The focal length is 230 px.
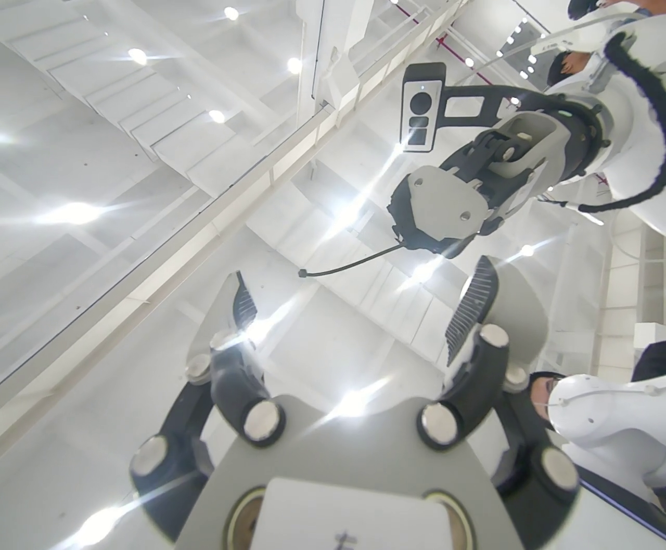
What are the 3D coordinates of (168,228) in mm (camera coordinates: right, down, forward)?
(-3153, -483, 3957)

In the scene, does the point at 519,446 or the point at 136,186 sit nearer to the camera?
the point at 519,446

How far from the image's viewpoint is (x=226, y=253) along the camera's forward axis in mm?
4749

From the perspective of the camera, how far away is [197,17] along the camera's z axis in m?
4.168

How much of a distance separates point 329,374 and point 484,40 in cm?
906.1

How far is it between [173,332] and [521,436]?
5.138 m

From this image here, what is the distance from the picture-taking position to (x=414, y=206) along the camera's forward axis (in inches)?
5.96

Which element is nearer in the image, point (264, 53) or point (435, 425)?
point (435, 425)

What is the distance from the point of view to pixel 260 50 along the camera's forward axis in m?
4.627

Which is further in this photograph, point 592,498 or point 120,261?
point 120,261

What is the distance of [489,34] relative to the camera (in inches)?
230.37

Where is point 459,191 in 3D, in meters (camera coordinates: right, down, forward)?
(0.069, -0.042, 0.149)

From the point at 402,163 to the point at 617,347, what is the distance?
594.0cm

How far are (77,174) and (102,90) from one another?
1414 millimetres

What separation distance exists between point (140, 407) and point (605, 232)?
9.684 m

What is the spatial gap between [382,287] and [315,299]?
5.061ft

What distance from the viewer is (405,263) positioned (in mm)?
5076

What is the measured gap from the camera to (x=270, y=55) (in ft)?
15.279

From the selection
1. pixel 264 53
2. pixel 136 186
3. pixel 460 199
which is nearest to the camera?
pixel 460 199

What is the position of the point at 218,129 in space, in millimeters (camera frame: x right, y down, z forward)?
(-2442, -2318, 4203)

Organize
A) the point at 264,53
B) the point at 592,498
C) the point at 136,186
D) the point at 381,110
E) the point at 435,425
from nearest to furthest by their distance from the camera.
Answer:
the point at 435,425 < the point at 592,498 < the point at 136,186 < the point at 264,53 < the point at 381,110

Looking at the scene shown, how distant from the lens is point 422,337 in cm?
496.1

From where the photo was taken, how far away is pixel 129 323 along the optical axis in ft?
11.565
